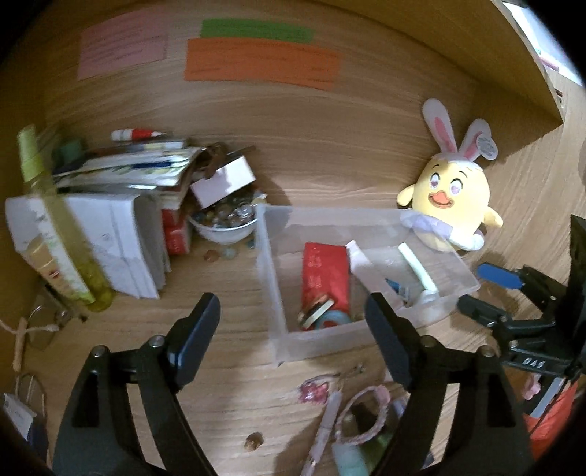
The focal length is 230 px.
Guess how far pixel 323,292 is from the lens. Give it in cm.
25.2 centimetres or so.
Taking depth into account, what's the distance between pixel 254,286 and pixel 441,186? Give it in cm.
Straight line: 33.7 centimetres.
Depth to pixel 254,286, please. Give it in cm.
It's roughly 26.6 centimetres from the lens.
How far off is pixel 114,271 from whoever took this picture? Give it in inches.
7.5 inches or so.
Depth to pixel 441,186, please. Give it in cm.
Somewhere near 31.5 centimetres.
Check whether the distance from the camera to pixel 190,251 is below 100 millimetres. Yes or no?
No.
